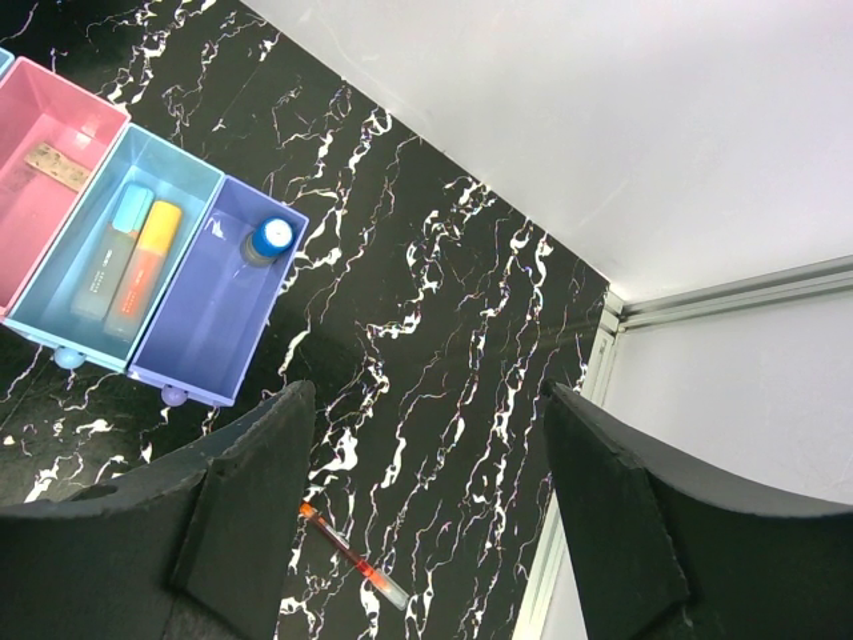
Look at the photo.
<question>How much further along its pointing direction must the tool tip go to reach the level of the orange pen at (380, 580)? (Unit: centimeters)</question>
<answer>Roughly 5.2 cm.</answer>
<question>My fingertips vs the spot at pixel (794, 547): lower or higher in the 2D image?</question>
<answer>In the 2D image, the fingertips appear higher than the spot at pixel (794, 547).</answer>
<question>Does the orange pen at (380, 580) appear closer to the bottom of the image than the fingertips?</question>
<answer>Yes.</answer>
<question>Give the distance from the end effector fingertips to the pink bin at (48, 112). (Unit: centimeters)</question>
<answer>44.2 cm in a straight line.</answer>
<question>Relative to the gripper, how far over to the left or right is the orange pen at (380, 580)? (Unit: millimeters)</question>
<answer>It's 47 mm to the left.</answer>
